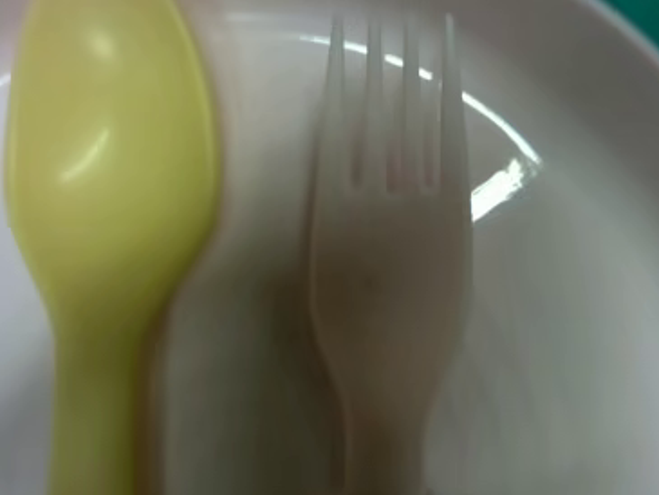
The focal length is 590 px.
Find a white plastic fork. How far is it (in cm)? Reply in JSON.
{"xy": [392, 223], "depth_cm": 9.8}
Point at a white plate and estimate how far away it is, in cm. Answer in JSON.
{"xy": [636, 465], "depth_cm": 10.7}
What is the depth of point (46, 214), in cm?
9.2
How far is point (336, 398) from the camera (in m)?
0.100
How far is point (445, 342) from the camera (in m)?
0.100
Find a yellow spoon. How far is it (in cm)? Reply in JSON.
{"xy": [111, 138], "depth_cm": 9.2}
